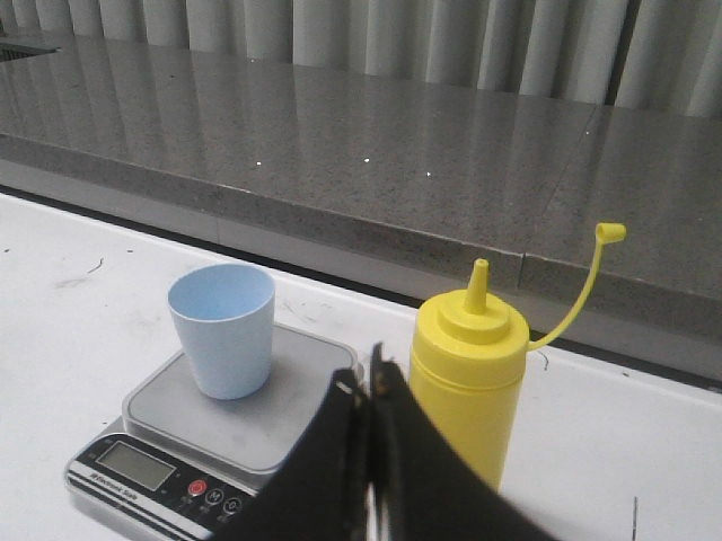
the cup tip-to-tip length	4 in.
nearer the camera, the scale or the bottle	The bottle.
